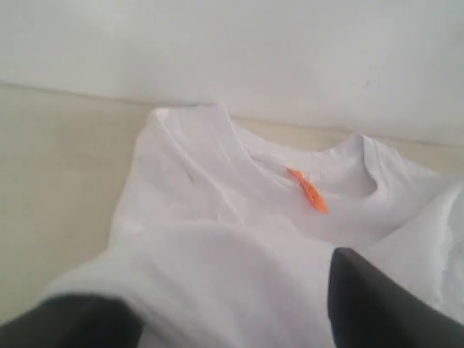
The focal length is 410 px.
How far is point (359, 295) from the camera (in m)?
0.100
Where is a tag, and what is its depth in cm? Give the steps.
Position in the image: (315, 198)
Opposite edges: (295, 169), (325, 213)
Apparent size = √((325 − 295)² + (213 − 169)²) = 53 px
Actual size ≈ 4.3 cm
Distance from the camera = focal length × actual size ÷ apparent size = 410 × 4.3 ÷ 53 = 33.3 cm
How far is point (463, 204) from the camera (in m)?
0.433
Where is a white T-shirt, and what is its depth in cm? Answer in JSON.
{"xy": [208, 227], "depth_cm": 28.7}
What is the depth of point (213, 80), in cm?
32.4
